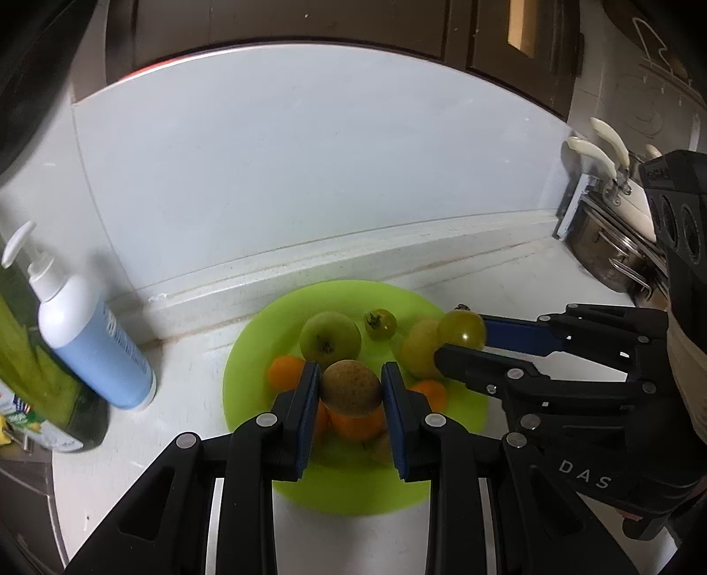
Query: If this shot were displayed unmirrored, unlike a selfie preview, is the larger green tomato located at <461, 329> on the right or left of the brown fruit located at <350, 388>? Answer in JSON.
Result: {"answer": "right"}
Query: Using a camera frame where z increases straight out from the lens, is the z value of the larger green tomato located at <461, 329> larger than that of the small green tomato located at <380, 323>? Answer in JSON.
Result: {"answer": "no"}
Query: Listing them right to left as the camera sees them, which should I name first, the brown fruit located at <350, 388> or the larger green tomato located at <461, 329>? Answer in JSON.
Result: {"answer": "the larger green tomato"}
